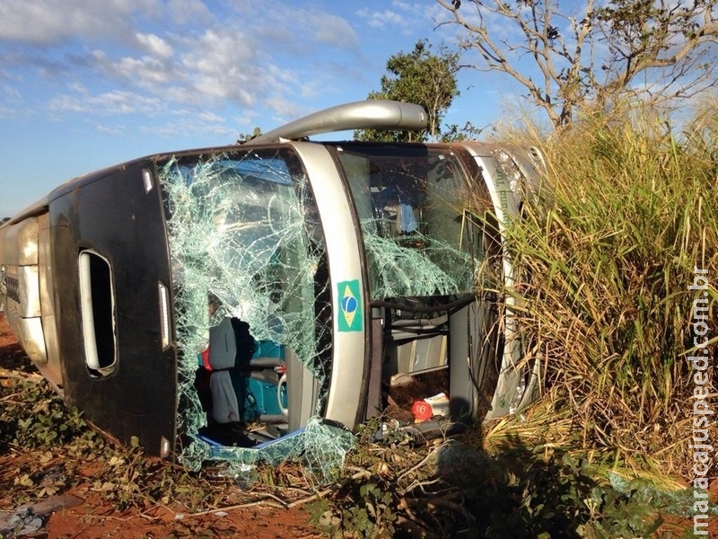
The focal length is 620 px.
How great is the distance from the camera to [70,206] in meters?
3.77

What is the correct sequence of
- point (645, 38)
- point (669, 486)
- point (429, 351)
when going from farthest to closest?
point (645, 38) > point (429, 351) > point (669, 486)

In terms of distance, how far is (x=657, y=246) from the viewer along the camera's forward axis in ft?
9.52

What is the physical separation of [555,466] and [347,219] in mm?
1583

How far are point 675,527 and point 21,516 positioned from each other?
3.03 metres

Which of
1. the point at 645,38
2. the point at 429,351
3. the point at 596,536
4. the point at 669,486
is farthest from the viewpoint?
the point at 645,38

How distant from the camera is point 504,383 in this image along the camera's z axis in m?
3.60

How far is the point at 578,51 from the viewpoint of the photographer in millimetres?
8477

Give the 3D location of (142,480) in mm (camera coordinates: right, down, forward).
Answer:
(-1144, 1111, 3260)

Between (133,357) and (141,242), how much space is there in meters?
0.61

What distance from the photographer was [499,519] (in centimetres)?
243

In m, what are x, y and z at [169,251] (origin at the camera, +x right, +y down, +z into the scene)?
(-0.93, -0.09, 3.01)

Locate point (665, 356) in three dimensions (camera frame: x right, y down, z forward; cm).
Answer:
(147, 41, 296)

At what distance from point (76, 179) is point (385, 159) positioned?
2160 millimetres

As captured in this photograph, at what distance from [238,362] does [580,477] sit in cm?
223

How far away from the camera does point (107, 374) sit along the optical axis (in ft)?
11.5

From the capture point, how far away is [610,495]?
2498 millimetres

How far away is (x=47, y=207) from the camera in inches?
175

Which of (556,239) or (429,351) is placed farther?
(429,351)

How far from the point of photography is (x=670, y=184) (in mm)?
2998

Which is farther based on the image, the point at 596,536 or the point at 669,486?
the point at 669,486

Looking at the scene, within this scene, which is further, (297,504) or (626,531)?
(297,504)

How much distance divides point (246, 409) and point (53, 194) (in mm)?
1964
